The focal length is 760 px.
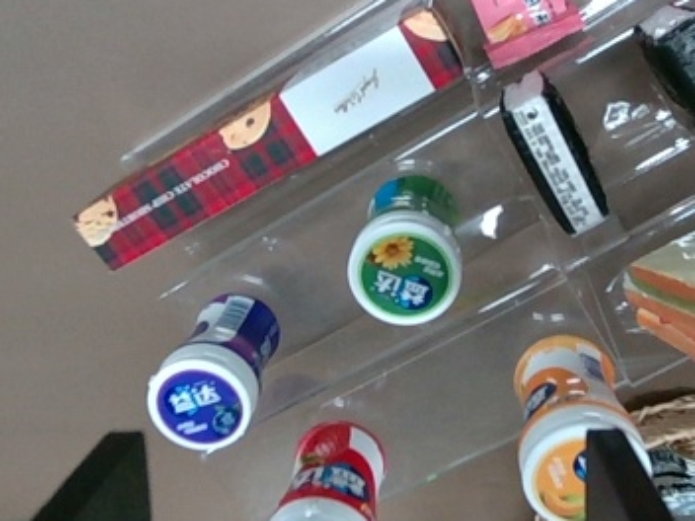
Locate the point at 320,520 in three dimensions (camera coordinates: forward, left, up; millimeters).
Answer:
(358, 11, -116)

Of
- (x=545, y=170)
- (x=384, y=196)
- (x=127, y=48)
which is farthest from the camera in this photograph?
(x=127, y=48)

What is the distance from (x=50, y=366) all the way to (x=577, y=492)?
44.5 centimetres

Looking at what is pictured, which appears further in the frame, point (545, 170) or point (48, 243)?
point (48, 243)

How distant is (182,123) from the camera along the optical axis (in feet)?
1.75

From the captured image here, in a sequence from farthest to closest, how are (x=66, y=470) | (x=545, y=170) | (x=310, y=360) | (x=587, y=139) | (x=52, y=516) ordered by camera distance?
(x=66, y=470), (x=310, y=360), (x=587, y=139), (x=545, y=170), (x=52, y=516)

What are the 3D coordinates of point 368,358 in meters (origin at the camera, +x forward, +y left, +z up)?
(0.542, -0.016, -0.067)

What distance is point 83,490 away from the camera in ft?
0.41

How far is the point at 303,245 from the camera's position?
0.54 m

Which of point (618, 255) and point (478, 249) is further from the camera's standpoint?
point (478, 249)

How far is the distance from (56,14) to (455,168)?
0.29m

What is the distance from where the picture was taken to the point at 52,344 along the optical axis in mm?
619

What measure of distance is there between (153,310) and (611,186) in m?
0.35

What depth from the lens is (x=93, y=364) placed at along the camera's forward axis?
2.033 feet

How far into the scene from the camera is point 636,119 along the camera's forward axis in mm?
465

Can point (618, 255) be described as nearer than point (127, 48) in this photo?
Yes

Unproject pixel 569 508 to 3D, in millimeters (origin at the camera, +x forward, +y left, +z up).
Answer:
(326, -94, -104)

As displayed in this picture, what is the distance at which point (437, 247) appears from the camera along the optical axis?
36.1 cm

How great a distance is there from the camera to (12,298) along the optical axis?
0.61m

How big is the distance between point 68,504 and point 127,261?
0.35m

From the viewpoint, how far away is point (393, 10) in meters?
0.46

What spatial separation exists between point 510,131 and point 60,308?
1.296 feet

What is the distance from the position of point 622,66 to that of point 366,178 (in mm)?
179
